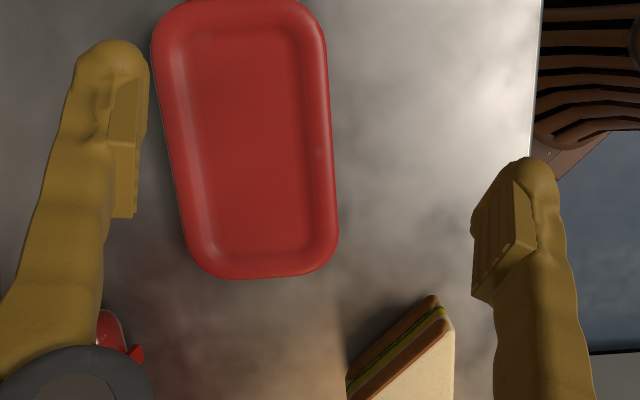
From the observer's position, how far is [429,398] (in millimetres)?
309

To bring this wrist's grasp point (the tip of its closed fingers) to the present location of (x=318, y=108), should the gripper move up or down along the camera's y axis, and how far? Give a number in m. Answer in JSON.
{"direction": "up", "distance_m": 0.035}

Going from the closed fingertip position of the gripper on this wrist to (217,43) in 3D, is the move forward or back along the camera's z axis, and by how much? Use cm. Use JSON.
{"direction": "forward", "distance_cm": 11.8}

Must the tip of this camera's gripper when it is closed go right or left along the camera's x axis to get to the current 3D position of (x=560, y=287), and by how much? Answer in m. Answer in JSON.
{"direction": "right", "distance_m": 0.050}

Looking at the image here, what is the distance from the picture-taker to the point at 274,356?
351 mm

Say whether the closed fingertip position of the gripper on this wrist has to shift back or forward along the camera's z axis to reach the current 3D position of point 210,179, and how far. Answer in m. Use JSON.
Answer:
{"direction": "forward", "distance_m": 0.144}

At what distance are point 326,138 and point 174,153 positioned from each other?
90 millimetres

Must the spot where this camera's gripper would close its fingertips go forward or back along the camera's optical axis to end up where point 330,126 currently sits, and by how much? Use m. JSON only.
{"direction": "forward", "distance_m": 0.131}

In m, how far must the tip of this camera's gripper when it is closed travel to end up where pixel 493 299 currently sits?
0.062

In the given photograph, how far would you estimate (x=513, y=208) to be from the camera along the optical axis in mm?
116

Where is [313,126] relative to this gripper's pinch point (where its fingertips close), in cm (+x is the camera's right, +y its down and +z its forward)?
(-0.6, -2.6, 13.0)

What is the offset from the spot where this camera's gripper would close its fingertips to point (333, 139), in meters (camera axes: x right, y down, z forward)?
(0.006, -0.022, 0.160)

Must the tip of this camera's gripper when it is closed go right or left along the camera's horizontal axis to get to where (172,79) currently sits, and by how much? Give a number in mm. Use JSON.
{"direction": "left", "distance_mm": 84}

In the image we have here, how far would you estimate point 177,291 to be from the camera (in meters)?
0.331

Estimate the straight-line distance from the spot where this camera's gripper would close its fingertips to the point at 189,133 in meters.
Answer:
0.156

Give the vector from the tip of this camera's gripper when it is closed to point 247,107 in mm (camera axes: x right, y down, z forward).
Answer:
(-44, -37, 130)

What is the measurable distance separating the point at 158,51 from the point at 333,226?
14.2 cm

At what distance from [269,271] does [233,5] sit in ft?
0.522

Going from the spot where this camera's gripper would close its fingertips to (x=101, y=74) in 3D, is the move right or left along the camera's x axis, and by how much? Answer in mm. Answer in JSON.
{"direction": "left", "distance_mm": 53}

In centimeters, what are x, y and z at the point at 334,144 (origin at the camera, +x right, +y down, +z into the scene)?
(0.9, -3.6, 29.5)
